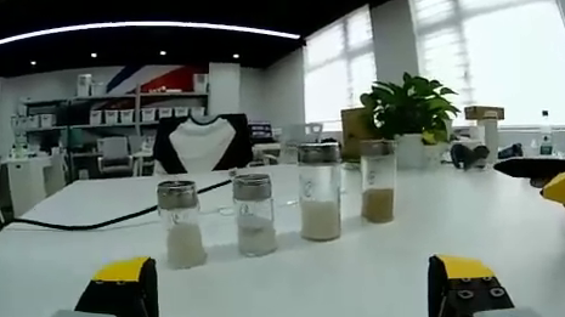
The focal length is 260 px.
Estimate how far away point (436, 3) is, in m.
2.11
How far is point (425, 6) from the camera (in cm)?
224.6
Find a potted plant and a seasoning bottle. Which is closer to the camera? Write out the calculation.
Potted plant: at (412, 113), depth: about 86.1 cm
Seasoning bottle: at (317, 157), depth: about 30.5 cm
Depths: 30.5 < 86.1
Closer: seasoning bottle
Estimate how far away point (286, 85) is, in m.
4.98
